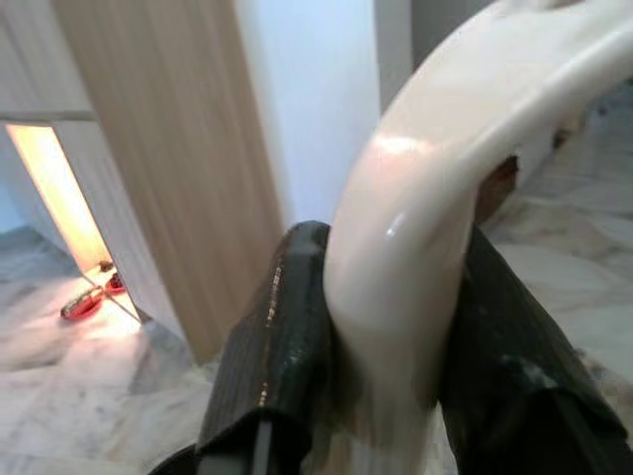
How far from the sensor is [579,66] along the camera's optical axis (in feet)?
0.231

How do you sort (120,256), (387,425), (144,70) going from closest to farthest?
(387,425) < (144,70) < (120,256)

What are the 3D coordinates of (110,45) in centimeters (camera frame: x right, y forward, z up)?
(-44.3, 85.3, 38.9)

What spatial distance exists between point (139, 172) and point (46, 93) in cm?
34.4

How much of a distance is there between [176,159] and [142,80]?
19.4cm

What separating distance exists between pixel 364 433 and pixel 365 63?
0.891 metres

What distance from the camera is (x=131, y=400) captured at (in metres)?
1.141

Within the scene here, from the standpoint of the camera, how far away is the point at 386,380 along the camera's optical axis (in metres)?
0.066

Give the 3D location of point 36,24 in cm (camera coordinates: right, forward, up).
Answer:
(-60.9, 86.9, 43.8)

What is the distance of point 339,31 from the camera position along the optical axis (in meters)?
0.870

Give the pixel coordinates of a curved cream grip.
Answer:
(425,228)

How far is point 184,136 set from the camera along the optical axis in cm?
100.3

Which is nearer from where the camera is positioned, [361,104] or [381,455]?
[381,455]

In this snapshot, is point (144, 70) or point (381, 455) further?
point (144, 70)

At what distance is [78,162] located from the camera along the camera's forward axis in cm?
109.7

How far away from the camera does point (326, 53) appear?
910mm

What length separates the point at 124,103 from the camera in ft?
2.921

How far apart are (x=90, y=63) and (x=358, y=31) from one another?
56.8cm
